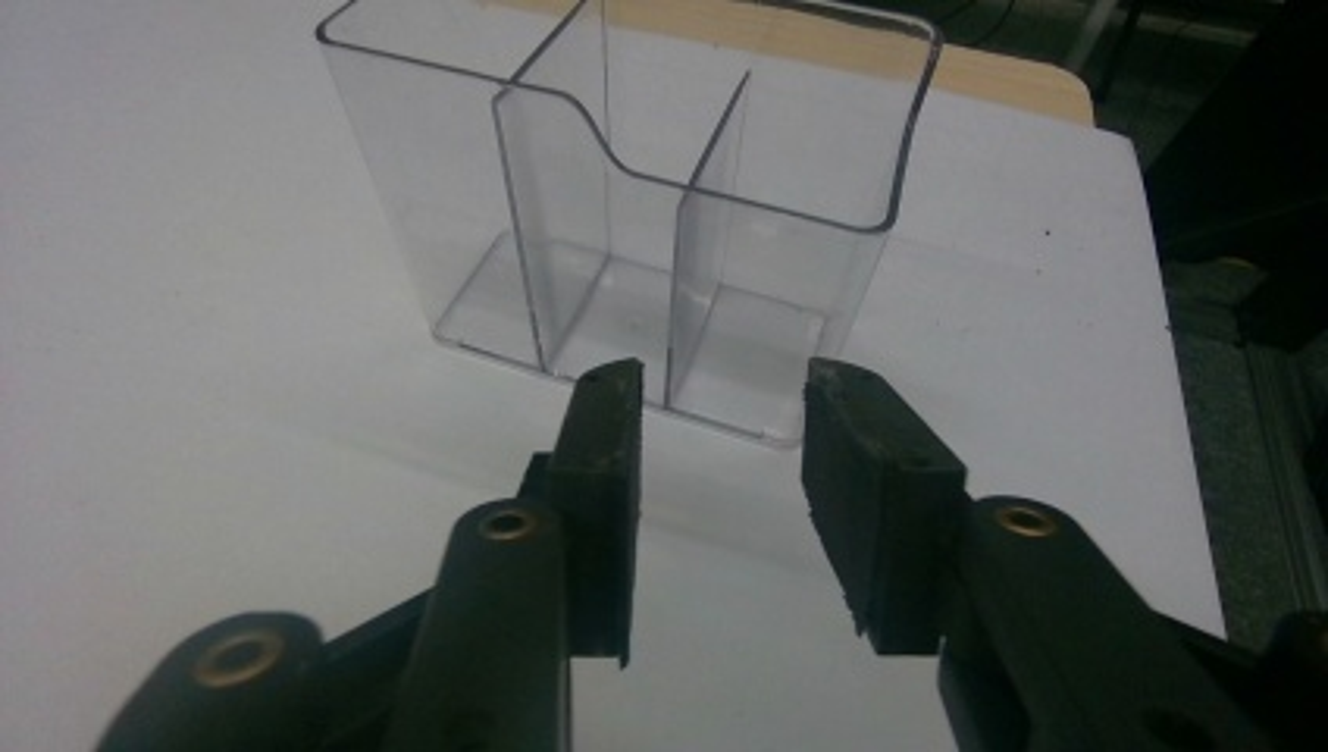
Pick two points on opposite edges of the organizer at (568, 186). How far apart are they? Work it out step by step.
True span ≈ 12.4 cm
Edge pixels: (346, 102), (883, 241)
Apparent span = √((883 − 346)² + (241 − 102)²) = 555 px
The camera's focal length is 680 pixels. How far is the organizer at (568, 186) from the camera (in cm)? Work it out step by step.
Depth = focal length × true span ÷ apparent span = 680 × 12.4 ÷ 555 = 15.2 cm
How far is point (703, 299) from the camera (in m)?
0.166
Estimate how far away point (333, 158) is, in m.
0.282
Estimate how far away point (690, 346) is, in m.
0.182
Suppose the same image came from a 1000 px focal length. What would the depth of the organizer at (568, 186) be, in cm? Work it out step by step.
Depth = focal length × true span ÷ apparent span = 1000 × 12.4 ÷ 555 = 22.3 cm
